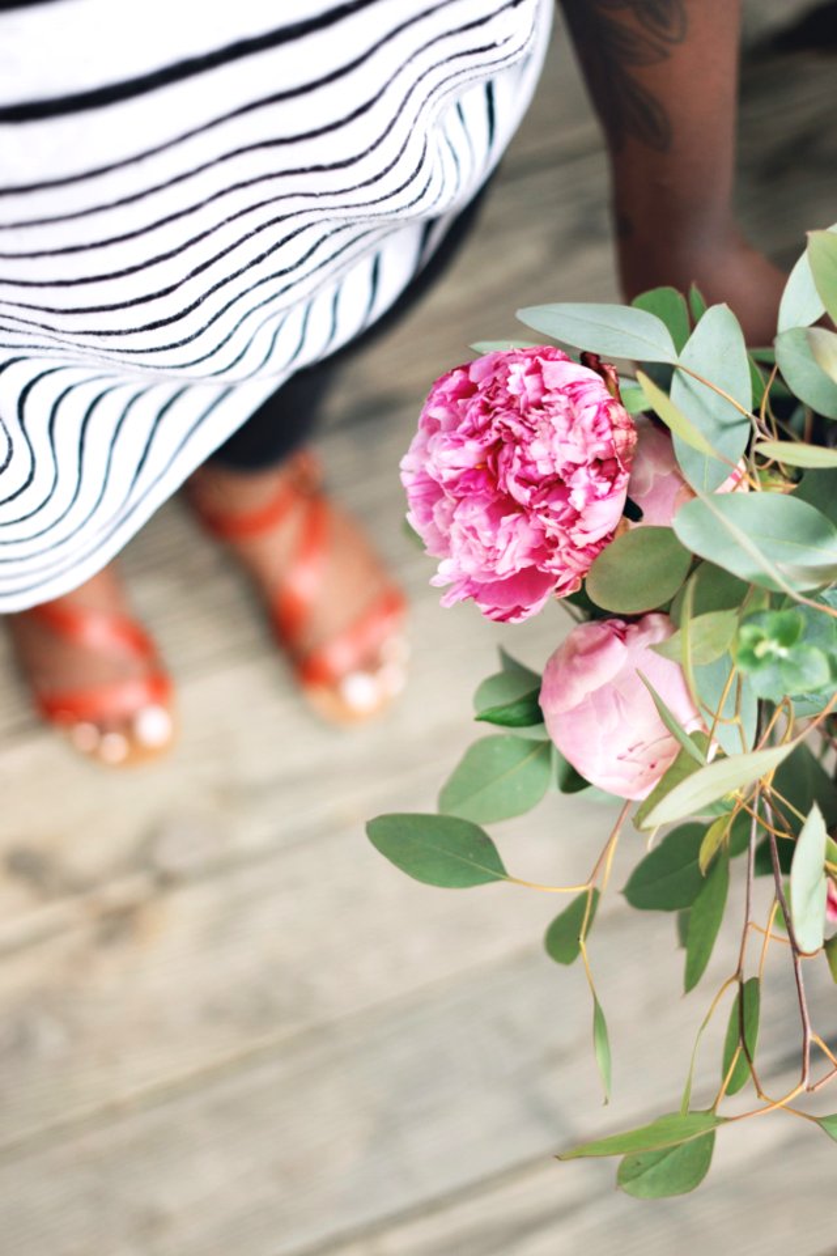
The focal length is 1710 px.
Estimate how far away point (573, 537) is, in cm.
68.9
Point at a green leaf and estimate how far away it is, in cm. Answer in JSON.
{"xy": [708, 403], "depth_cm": 71.3}
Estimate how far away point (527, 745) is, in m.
0.796
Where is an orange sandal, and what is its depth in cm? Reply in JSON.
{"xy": [302, 593], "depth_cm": 127.4}
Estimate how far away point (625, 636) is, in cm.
70.8
